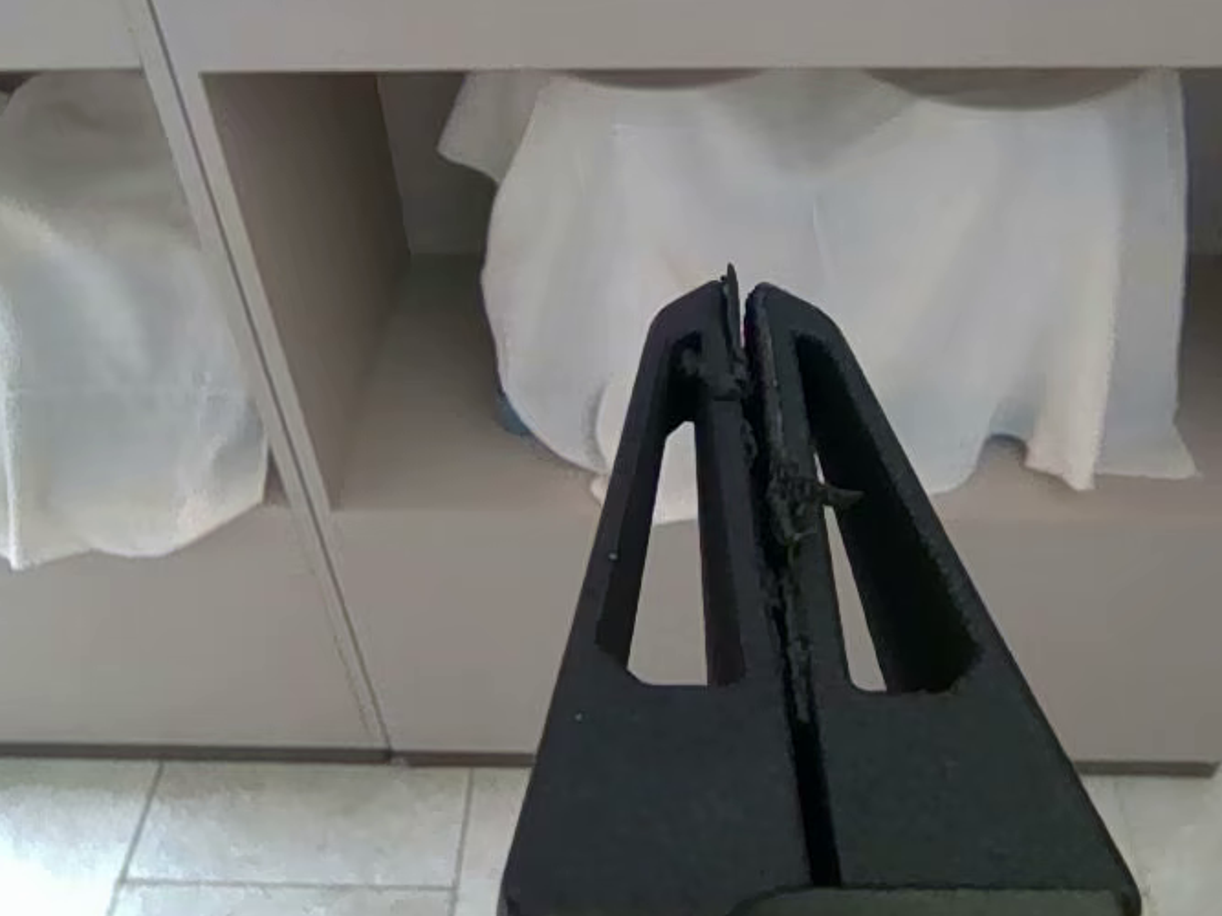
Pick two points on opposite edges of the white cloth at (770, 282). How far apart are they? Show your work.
True span: about 51.9 cm
Edge pixels: (485, 284), (1183, 280)
Span in the image = sqrt((1183 - 485)^2 + (284 - 280)^2) = 698 px
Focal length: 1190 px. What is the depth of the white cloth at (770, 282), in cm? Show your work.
Distance from the camera = focal length * true span / span in the image = 1190 * 51.9 / 698 = 88.5 cm
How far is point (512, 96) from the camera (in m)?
0.831
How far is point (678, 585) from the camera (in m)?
0.940
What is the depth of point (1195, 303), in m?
1.076
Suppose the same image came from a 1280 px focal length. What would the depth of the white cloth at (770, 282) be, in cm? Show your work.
Distance from the camera = focal length * true span / span in the image = 1280 * 51.9 / 698 = 95.2 cm
